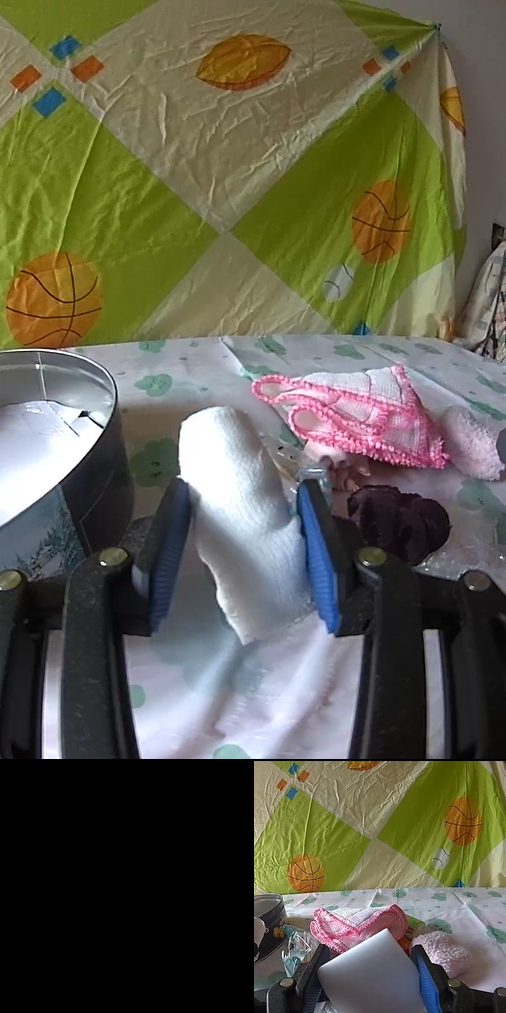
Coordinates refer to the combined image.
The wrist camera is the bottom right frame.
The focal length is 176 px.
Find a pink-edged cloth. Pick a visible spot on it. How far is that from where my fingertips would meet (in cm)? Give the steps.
Where the fingertips would meet: pixel (370, 951), depth: about 12.9 cm
Pink-edged cloth: pixel (361, 924), depth: about 20.3 cm
Ahead = object depth - fingertip depth = 20.3 - 12.9 = 7.4 cm
Right of the fingertips: about -1.0 cm
Down from the fingertips: about -1.1 cm
Total distance = sqrt(ahead^2 + right^2 + down^2) = sqrt(7.4^2 + (-1.0)^2 + (-1.1)^2) = 7.5 cm
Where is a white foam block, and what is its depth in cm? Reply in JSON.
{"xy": [372, 987], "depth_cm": 8.7}
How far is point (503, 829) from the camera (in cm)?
40.3
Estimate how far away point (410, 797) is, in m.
0.449
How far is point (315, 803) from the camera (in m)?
0.483
